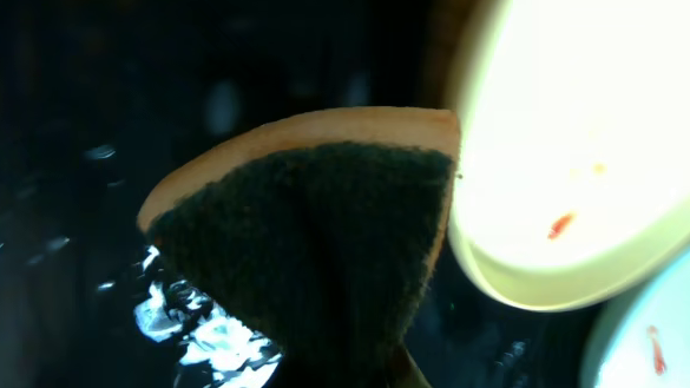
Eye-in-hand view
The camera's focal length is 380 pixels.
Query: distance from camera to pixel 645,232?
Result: 19.6cm
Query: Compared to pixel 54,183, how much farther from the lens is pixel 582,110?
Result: 2.8cm
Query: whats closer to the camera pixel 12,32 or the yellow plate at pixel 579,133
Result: pixel 12,32
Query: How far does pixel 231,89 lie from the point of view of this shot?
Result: 13.8cm
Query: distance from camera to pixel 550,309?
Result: 18.0cm
